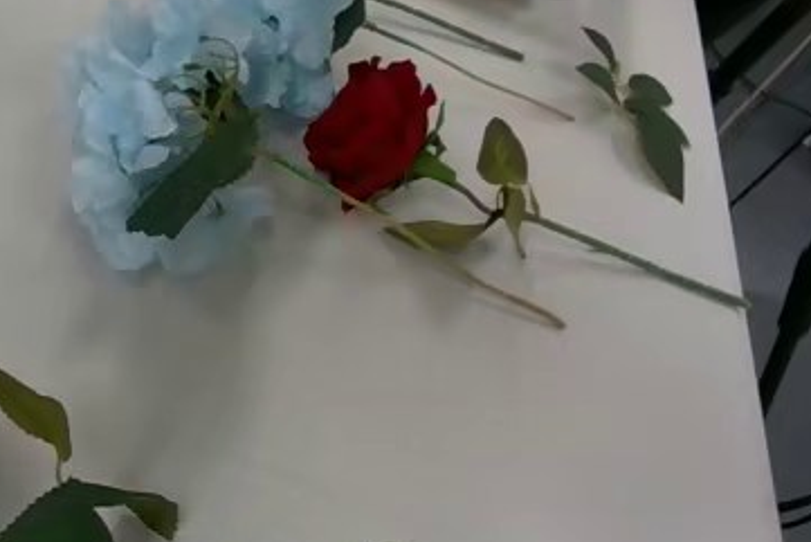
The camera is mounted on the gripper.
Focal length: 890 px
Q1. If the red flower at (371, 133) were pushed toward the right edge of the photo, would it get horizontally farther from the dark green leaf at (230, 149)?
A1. yes

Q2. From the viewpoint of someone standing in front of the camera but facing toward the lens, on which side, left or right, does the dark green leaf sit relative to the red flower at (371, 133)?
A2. right

